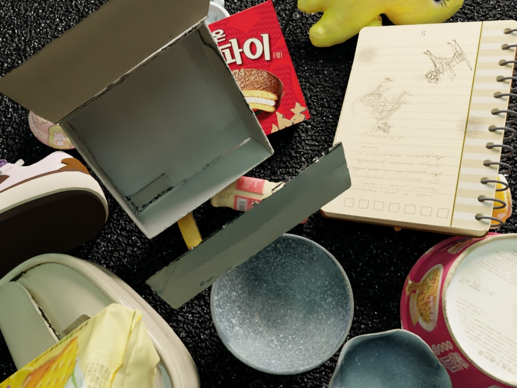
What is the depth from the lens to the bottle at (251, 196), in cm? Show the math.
Edges: (211, 204), (284, 183)
Physical size across the line of sight ~ 8.3 cm
Size in the image = sqrt((284 - 211)**2 + (204 - 183)**2) = 76 px
Focal length ~ 540 px
Distance = focal length * physical size / size in the image = 540 * 8.3 / 76 = 59.0 cm
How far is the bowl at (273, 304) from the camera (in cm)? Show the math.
Edges: (226, 347), (343, 269)
Physical size across the line of sight ~ 14.3 cm
Size in the image = sqrt((343 - 226)**2 + (347 - 269)**2) = 141 px
Distance = focal length * physical size / size in the image = 540 * 14.3 / 141 = 54.8 cm
